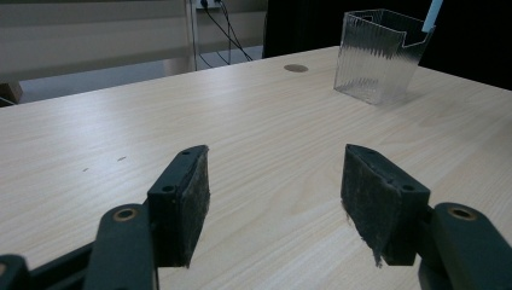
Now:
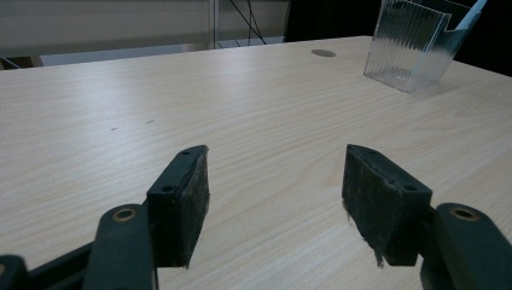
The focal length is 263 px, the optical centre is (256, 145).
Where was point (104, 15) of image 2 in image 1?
[81, 36]
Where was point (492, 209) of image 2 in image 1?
hidden
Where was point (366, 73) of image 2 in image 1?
[336, 87]
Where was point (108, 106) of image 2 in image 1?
[83, 144]
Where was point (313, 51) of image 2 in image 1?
[286, 67]
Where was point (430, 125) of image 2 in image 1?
[396, 137]
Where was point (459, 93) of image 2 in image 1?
[424, 101]
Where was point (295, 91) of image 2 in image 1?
[268, 112]
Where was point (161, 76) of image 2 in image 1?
[136, 106]
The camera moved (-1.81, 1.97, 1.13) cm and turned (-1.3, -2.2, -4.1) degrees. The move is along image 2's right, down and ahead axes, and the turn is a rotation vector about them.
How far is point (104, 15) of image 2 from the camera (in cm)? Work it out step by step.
Same point in image 1: (81, 36)
Lens distortion: small
Without the rotation = (81, 36) rotated by (1.3, 2.2, 4.1) degrees = (102, 20)
Parallax in y = 20 - 15 = 5 px, too small to triangulate
Depth by eye: about 126.2 cm
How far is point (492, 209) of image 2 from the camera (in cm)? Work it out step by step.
Same point in image 1: hidden, so can't triangulate
Depth by eye: about 20.0 cm
